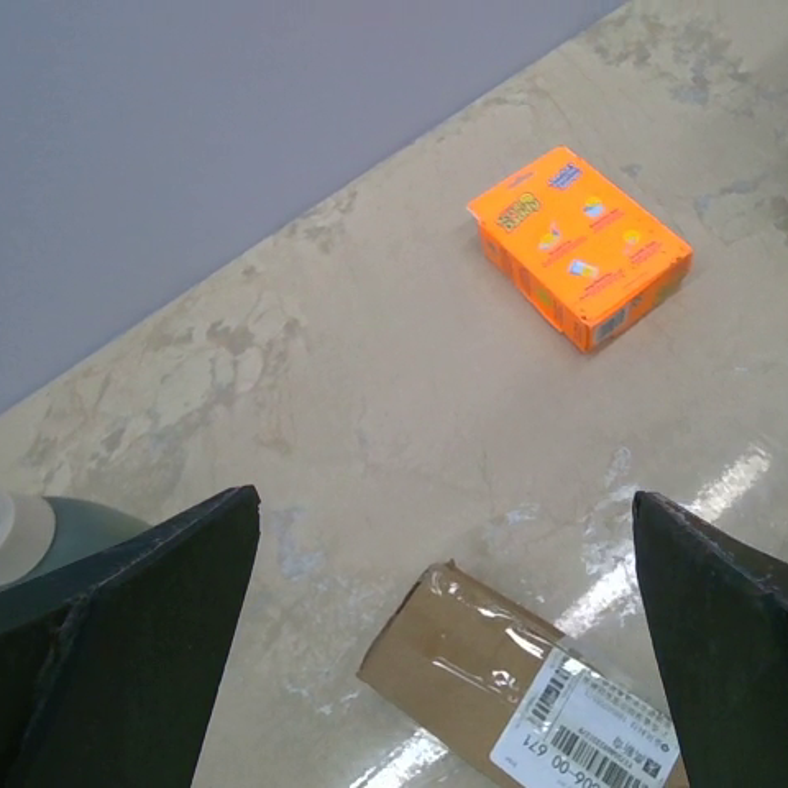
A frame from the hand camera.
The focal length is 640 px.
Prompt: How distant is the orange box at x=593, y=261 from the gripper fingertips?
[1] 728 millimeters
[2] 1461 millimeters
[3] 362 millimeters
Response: [3] 362 millimeters

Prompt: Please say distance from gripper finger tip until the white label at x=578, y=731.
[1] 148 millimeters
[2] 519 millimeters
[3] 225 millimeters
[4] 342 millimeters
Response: [3] 225 millimeters

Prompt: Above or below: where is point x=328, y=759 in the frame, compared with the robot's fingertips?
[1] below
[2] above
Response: [1] below

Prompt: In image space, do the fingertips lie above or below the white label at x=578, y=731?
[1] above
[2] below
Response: [1] above

